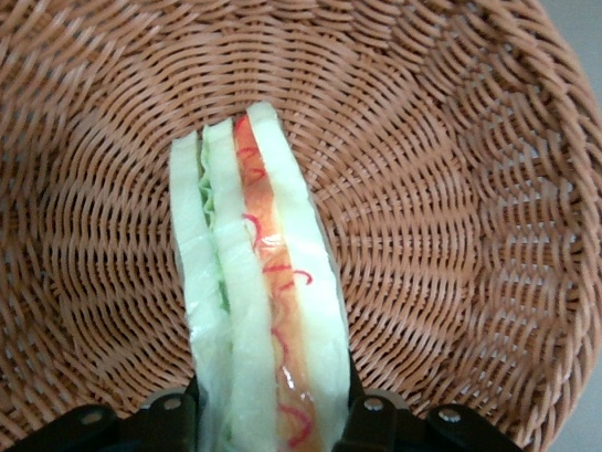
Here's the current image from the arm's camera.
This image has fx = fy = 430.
Which one is more in the foreground, the round reddish-brown wicker basket seen at (466, 205) or pixel (222, 203)?
pixel (222, 203)
For the log: distance between the sandwich seen at (257, 294) and the round reddish-brown wicker basket seen at (466, 205)?
0.129 m
What's the z-distance of pixel (558, 155) from the camera?
0.168 m
What is the depth value of the sandwich seen at (257, 294)?
0.124 m
How far off is pixel (422, 8) from pixel (452, 303)?
0.136 m
How far into the scene is pixel (63, 253), counting from the camera?
0.214 m
Work out whether pixel (419, 119) or pixel (422, 8) is the more distant one.
pixel (419, 119)
Is pixel (452, 303) nearer than 0.09 m to the camera or not?
no
